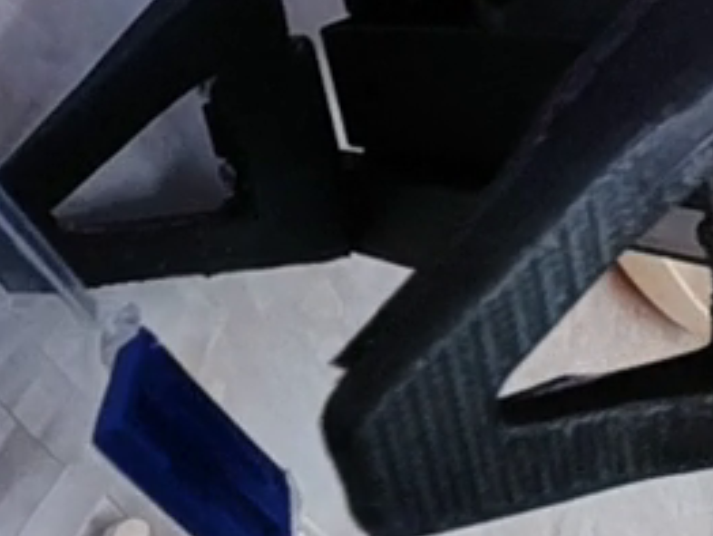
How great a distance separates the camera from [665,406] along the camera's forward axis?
9.2 cm

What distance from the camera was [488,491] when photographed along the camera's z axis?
3.25 inches

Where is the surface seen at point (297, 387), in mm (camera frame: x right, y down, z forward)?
(-13, 26, 208)

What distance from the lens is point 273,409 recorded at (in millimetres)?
200

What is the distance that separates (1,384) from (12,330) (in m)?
0.01

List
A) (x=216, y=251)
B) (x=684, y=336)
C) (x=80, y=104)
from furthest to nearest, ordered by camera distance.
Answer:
(x=684, y=336)
(x=216, y=251)
(x=80, y=104)

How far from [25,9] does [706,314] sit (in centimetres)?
27.1

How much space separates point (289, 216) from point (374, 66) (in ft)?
0.11

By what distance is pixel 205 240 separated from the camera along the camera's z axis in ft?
0.58

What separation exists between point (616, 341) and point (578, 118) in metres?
0.26

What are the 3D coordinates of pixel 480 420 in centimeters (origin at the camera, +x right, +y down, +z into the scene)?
(1.0, 1.3, 7.9)

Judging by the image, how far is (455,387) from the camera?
0.253ft

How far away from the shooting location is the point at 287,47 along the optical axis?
177 mm

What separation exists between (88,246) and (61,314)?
1.6 centimetres

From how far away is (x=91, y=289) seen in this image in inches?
6.42

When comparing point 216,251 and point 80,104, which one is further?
point 216,251

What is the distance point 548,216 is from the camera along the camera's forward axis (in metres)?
0.08

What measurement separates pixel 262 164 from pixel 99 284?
0.126 feet

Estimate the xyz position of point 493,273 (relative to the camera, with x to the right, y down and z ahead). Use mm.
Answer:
(11, 0, 77)

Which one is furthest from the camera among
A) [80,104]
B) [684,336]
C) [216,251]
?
[684,336]

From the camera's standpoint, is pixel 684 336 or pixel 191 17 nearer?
pixel 191 17

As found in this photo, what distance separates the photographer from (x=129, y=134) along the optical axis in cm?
16.0
